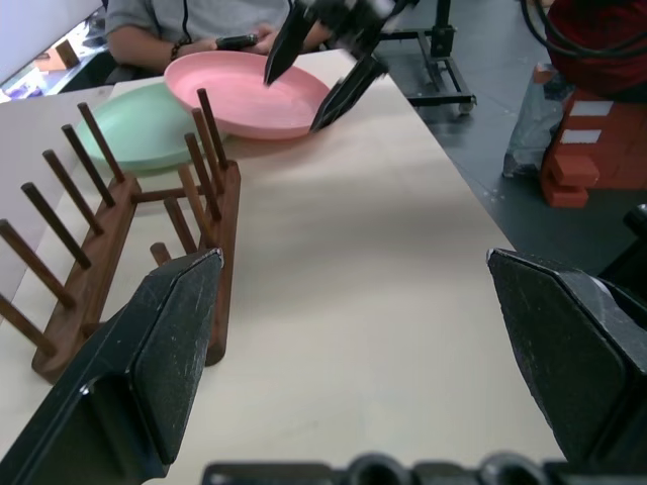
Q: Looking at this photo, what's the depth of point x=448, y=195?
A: 0.368 metres.
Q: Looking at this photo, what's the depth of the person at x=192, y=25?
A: 0.910 metres.
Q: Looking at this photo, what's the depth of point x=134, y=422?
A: 0.064 metres.
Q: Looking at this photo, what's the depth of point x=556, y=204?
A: 1.263 metres.
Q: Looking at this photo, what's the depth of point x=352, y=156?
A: 0.426 metres.
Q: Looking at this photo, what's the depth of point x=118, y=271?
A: 0.328 metres.
